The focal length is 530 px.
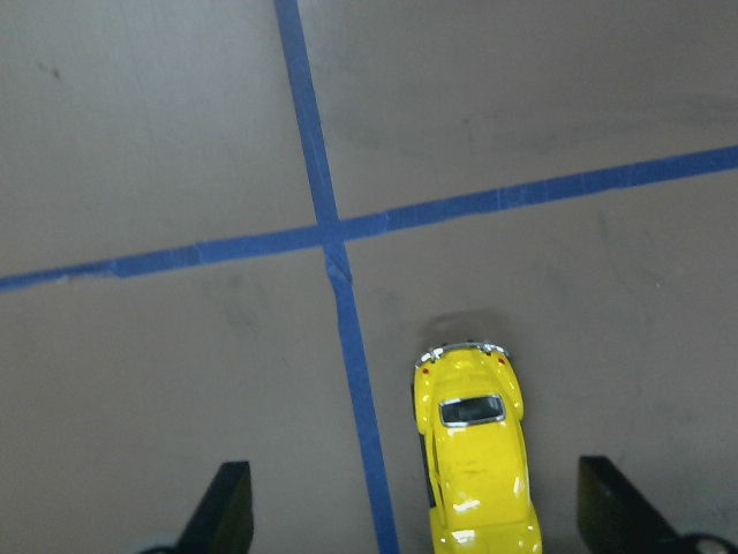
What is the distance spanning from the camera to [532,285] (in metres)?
0.24

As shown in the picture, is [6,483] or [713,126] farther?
[6,483]

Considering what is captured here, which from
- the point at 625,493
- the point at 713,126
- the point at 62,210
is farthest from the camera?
the point at 62,210

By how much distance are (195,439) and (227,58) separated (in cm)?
18.0

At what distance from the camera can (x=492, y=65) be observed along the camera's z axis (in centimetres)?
23.4

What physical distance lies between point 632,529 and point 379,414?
15.1 centimetres

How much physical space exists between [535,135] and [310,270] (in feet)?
0.39

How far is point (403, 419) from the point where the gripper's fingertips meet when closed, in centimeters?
9.7

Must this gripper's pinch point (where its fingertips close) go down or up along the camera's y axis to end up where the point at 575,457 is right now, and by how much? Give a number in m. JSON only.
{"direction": "down", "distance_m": 0.028}

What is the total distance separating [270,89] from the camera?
0.788ft

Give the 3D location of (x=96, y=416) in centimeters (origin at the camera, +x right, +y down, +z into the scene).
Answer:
(-13.8, 7.0, 26.2)

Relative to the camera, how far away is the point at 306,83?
0.24 metres

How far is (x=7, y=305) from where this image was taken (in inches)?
10.16

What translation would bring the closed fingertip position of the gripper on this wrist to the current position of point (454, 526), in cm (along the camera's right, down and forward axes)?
(2.3, 4.9, 6.9)

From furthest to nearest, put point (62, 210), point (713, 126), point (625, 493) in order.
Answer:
1. point (62, 210)
2. point (713, 126)
3. point (625, 493)

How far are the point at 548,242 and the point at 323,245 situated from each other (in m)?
0.10

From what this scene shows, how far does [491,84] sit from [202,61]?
13.0cm

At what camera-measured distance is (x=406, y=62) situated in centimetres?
23.6

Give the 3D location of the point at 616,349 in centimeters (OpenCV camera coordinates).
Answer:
(11.1, 3.5, 24.5)

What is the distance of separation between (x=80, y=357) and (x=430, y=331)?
17.0cm

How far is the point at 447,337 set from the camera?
0.820 ft

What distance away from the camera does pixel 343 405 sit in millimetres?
255

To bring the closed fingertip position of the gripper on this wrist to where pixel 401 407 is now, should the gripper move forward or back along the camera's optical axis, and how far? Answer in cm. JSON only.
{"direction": "forward", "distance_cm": 9.5}

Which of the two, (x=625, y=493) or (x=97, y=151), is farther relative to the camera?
(x=97, y=151)

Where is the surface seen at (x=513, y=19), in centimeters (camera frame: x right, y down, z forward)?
(6.0, -11.0, 23.1)

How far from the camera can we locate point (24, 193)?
25.1 cm
